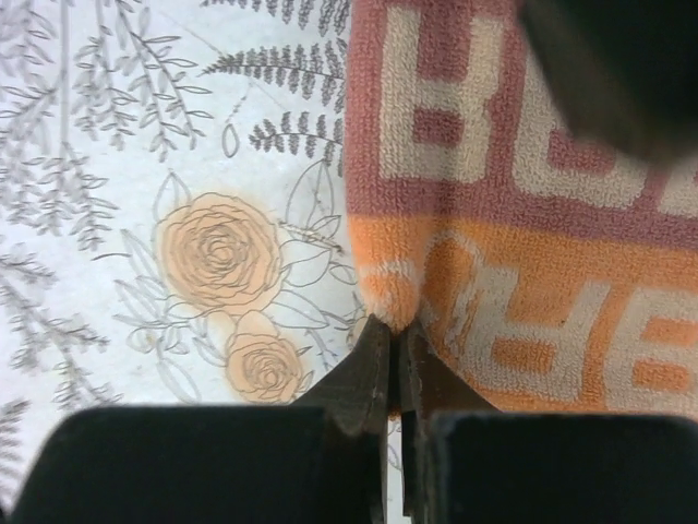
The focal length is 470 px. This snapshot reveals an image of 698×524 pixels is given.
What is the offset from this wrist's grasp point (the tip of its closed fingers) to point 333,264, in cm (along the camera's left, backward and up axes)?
(2.0, -0.4, 1.8)

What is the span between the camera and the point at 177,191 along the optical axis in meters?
0.152

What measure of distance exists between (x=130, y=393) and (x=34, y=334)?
37 millimetres

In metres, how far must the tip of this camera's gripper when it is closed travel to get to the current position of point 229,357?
0.059

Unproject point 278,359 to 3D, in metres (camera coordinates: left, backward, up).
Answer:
(0.023, -0.164, -0.033)

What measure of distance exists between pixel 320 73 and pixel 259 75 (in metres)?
0.018

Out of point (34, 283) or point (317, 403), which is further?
point (34, 283)

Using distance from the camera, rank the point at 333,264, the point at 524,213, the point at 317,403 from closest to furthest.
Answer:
the point at 317,403 < the point at 524,213 < the point at 333,264

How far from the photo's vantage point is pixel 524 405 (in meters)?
0.145

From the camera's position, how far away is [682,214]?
0.410 ft

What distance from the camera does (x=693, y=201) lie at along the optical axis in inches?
4.86

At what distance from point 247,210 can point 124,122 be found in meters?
0.043

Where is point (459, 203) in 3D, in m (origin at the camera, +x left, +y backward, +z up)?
(-0.032, -0.134, 0.017)

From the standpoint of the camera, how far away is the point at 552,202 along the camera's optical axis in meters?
0.130

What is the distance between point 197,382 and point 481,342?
9.8 cm

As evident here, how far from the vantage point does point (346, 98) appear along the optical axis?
0.419 ft

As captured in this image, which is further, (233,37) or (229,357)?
(229,357)

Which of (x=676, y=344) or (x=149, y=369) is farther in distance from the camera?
(x=149, y=369)

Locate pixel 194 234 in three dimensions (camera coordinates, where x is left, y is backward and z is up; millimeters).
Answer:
(48, -155, 9)

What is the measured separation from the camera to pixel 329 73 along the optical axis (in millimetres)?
137

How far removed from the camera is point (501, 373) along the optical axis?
14.5 cm

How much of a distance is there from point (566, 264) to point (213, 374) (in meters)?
0.122

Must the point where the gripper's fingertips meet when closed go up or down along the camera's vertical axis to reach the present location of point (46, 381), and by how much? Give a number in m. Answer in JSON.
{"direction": "down", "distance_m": 0.023}

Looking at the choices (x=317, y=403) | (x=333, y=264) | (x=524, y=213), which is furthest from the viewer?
(x=333, y=264)

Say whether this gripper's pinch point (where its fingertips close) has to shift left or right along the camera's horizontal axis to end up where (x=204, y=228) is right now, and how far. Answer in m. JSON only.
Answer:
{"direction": "left", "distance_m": 0.060}

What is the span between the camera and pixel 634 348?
0.450ft
